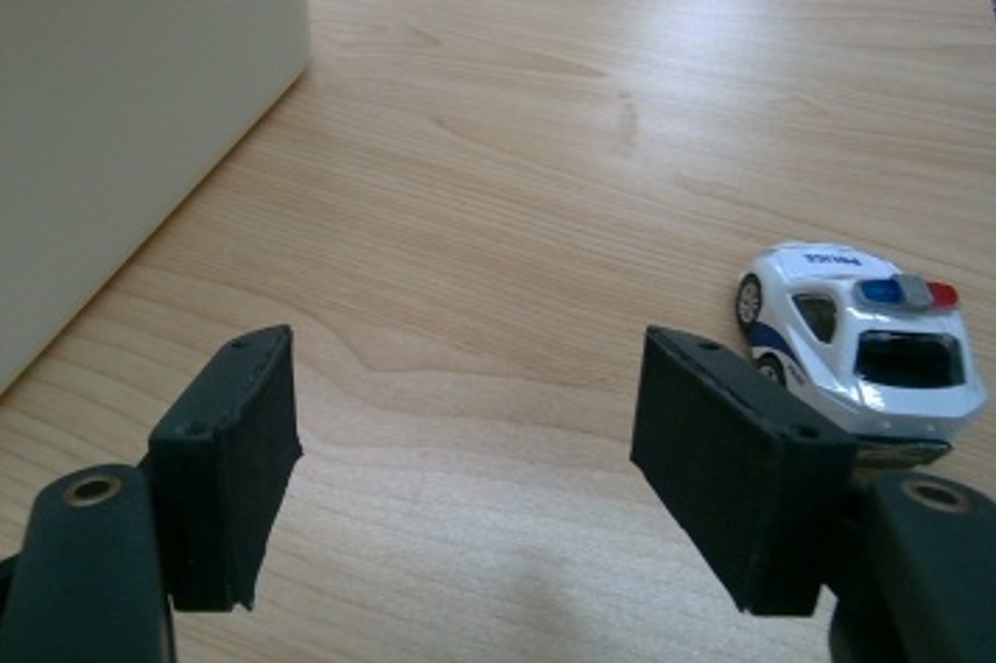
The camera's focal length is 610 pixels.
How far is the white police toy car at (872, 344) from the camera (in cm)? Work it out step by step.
True size ≈ 6.0 cm
Opposite edges: (772, 250), (959, 426)
Apparent size = √((959 − 772)² + (426 − 250)²) = 257 px
Distance = focal length × true size / apparent size = 610 × 6.0 / 257 = 14.2 cm
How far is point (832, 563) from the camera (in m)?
0.070
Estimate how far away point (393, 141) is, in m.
0.227
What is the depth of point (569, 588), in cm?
14.0
